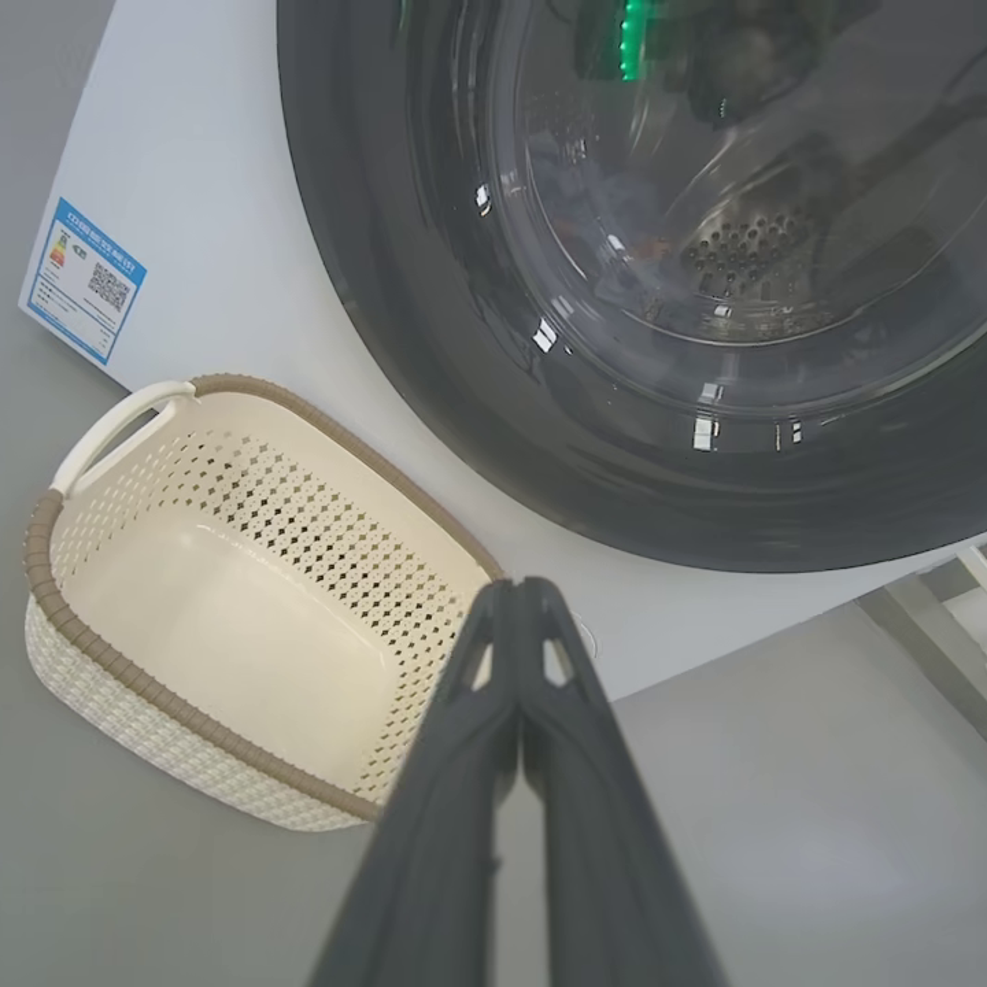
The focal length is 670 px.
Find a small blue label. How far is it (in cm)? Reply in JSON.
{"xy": [89, 272], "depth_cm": 42.9}
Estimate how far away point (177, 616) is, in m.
0.455
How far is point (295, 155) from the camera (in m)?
0.332
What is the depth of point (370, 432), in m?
0.462
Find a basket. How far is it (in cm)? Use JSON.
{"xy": [254, 577], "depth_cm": 50.6}
